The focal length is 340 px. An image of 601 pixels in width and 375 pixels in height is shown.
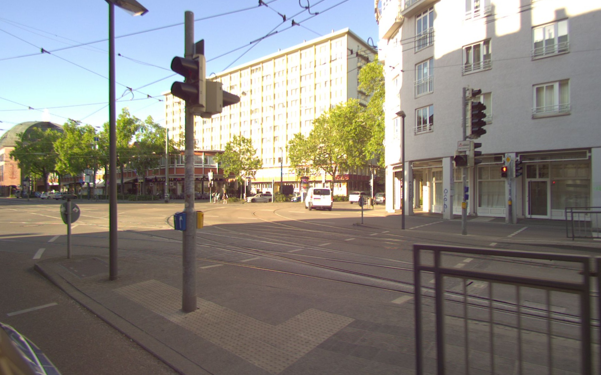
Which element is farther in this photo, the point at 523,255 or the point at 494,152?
the point at 494,152

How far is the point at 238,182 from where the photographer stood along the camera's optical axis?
173 feet

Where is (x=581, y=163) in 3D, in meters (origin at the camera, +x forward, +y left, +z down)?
(17.28, -14.38, -1.18)

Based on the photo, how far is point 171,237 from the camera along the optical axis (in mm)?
13542

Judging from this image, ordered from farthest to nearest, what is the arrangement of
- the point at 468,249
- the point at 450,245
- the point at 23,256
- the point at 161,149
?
the point at 161,149
the point at 450,245
the point at 468,249
the point at 23,256

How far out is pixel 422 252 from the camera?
32.9 feet

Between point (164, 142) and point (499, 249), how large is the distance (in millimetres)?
51171

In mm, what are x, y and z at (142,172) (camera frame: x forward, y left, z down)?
(52110, 24612, -2305)

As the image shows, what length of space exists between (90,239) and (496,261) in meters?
13.6

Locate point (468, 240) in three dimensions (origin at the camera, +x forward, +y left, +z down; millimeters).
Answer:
(13323, -6652, 2063)

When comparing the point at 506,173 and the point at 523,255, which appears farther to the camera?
the point at 506,173

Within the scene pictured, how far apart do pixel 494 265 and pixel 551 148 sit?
1095 cm

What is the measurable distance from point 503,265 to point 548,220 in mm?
13230

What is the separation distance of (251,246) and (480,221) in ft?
51.2

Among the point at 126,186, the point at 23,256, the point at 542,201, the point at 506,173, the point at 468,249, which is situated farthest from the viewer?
the point at 126,186

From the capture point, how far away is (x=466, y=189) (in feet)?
70.4

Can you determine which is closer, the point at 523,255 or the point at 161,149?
the point at 523,255

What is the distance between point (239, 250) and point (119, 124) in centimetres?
5819

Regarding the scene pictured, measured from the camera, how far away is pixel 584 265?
7876 mm

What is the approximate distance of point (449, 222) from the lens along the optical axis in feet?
61.3

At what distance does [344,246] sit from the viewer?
1131 centimetres

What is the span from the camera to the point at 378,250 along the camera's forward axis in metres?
10.2

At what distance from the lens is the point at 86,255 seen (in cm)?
915
